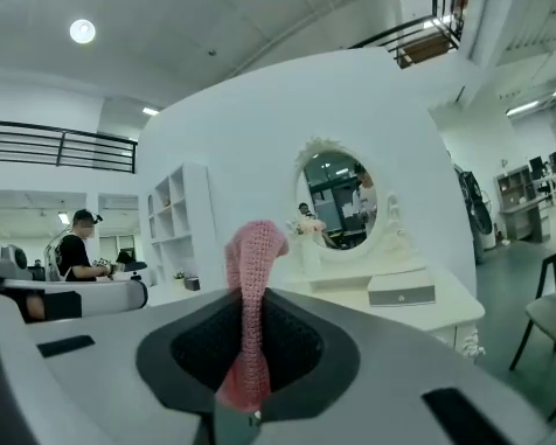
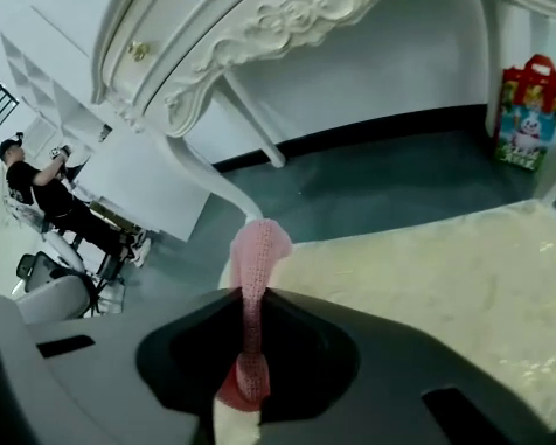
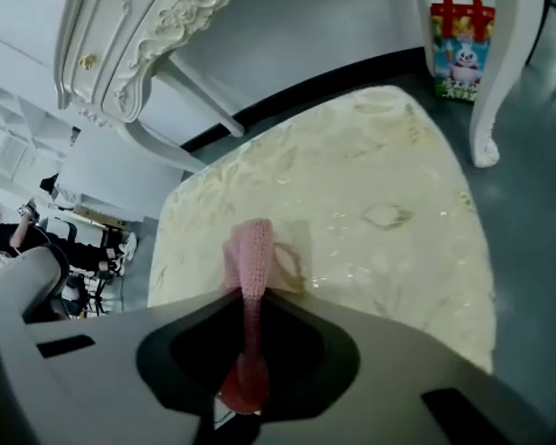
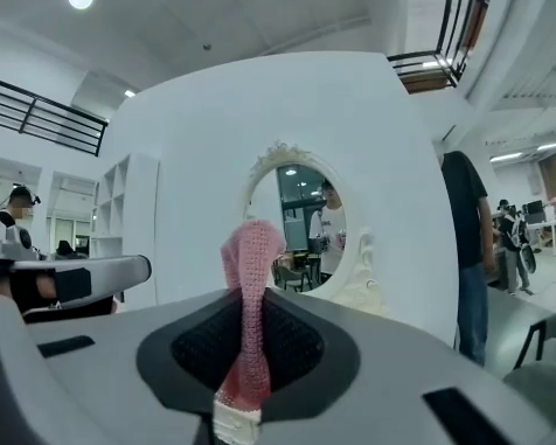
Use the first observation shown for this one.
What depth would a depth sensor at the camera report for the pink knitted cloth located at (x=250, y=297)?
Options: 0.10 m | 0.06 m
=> 0.10 m
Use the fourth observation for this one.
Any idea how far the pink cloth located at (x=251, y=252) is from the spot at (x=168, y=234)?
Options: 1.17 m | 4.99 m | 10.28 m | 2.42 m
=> 1.17 m
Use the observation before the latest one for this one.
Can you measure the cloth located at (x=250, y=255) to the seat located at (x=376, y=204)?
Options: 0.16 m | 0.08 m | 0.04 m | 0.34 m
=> 0.08 m
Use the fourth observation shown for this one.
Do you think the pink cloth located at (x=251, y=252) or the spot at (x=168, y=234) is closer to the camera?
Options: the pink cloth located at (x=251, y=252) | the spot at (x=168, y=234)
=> the pink cloth located at (x=251, y=252)
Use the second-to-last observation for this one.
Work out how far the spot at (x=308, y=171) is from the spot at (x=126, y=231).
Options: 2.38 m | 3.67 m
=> 2.38 m
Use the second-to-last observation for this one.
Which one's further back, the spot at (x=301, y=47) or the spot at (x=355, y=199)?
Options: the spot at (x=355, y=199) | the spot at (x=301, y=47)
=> the spot at (x=301, y=47)
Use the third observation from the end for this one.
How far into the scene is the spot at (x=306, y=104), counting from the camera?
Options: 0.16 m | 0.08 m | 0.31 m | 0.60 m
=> 0.60 m
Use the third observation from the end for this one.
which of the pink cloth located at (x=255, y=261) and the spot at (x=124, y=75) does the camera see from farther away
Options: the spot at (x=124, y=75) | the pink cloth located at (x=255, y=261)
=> the spot at (x=124, y=75)
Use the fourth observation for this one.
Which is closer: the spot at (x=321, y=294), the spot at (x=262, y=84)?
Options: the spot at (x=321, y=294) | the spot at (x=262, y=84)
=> the spot at (x=321, y=294)
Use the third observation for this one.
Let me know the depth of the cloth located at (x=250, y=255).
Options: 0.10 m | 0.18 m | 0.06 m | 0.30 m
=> 0.10 m
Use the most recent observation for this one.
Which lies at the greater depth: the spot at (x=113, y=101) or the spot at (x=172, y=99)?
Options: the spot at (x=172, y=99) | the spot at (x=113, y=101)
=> the spot at (x=113, y=101)
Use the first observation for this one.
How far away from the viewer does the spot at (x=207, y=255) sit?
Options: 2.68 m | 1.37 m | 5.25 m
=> 1.37 m
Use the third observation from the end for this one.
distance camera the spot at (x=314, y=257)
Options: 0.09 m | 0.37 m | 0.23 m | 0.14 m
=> 0.14 m
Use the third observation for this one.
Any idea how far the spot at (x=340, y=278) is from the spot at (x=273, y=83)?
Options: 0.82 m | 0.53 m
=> 0.82 m
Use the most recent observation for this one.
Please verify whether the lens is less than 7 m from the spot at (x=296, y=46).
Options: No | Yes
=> Yes
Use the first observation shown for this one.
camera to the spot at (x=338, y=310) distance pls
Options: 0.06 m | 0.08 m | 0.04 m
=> 0.08 m
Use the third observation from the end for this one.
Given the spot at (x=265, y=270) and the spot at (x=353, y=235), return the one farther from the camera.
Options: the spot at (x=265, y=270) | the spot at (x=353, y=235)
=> the spot at (x=353, y=235)
